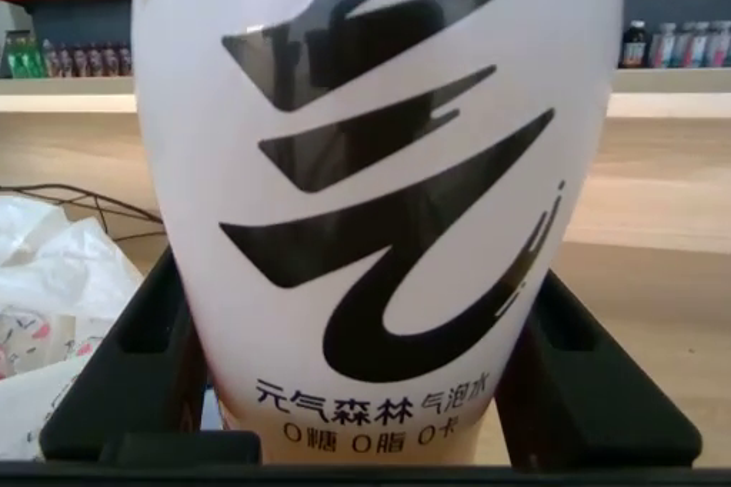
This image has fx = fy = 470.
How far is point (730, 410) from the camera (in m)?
0.299
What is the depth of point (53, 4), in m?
2.047
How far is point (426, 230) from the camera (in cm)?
6.0
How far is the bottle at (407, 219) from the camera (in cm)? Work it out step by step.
Actual size ≈ 6.0 cm
Edges: (164, 219), (568, 219)
Size in pixels = 568 − 164 = 404 px
Distance = focal length × actual size ÷ size in pixels = 470 × 6.0 ÷ 404 = 7.0 cm
